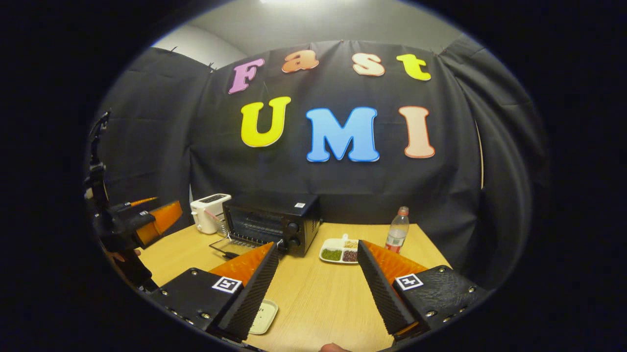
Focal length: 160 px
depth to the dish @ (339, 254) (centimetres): 48
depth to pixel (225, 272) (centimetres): 8
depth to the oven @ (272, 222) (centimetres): 62
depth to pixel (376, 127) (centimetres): 64
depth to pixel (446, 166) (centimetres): 58
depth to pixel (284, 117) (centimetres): 72
